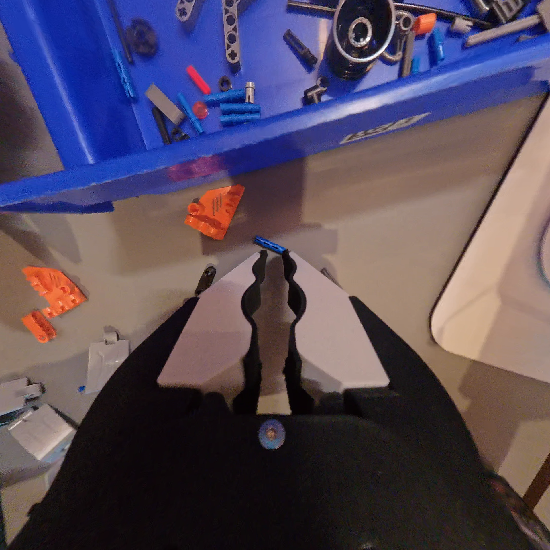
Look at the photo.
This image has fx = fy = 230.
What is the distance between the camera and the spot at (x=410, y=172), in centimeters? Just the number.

15.5

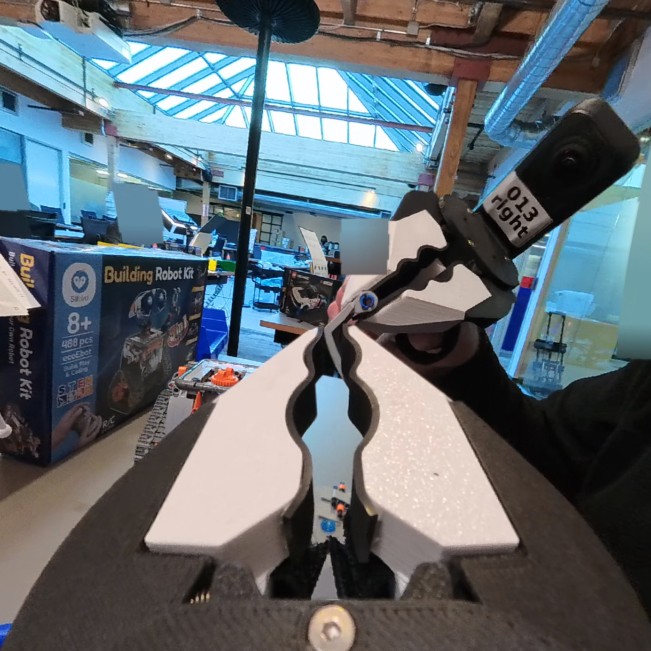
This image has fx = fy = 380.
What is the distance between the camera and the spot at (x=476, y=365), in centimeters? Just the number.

33.2

